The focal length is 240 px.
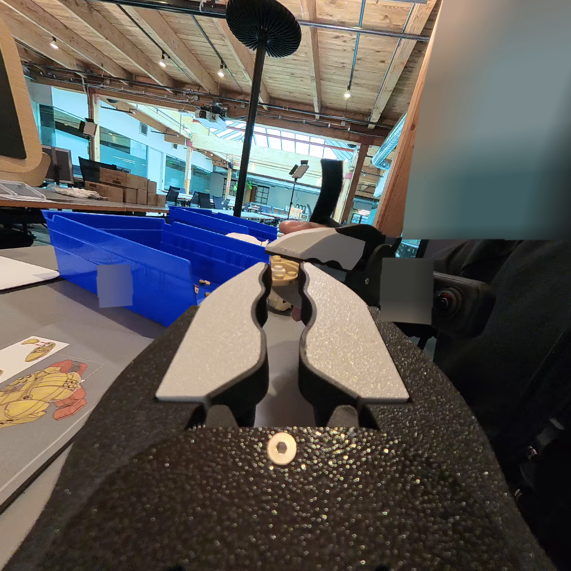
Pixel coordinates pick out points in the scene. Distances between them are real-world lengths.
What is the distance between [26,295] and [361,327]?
436 mm

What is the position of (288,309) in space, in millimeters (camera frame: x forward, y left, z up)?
(457, -5, -46)

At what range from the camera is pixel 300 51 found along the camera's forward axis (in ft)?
12.489

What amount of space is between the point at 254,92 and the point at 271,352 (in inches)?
63.18

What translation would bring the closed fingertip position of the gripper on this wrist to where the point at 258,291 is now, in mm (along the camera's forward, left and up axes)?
(-41, 10, -13)

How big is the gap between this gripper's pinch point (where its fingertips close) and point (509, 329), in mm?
249

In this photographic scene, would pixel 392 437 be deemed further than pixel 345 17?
No

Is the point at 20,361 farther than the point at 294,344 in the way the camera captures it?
No

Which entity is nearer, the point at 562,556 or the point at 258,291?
the point at 258,291

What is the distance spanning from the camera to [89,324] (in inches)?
11.23

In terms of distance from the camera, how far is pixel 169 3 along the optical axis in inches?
112.18

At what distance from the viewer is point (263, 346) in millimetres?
77

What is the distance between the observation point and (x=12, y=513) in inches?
4.86

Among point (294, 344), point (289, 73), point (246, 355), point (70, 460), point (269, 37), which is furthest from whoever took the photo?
point (289, 73)

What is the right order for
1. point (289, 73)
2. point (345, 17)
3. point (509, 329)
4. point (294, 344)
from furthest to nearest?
1. point (289, 73)
2. point (345, 17)
3. point (294, 344)
4. point (509, 329)

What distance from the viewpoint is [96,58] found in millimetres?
4958

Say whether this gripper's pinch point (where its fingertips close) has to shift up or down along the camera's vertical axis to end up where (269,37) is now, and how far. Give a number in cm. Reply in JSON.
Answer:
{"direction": "up", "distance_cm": 134.6}

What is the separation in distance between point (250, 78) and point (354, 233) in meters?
5.659

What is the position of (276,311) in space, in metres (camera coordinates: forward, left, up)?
(0.439, 0.016, -0.047)

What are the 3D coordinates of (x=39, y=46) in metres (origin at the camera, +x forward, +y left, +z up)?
(4.791, 4.910, 4.785)

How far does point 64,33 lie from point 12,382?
7495 millimetres

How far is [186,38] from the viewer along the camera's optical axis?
4.130 meters

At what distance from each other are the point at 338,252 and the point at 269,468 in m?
0.157

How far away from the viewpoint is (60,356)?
226mm

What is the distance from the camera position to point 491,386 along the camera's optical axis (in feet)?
0.781

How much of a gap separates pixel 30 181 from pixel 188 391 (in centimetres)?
220.4

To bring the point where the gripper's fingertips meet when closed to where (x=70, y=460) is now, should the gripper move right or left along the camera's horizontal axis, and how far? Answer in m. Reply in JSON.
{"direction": "left", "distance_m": 0.044}
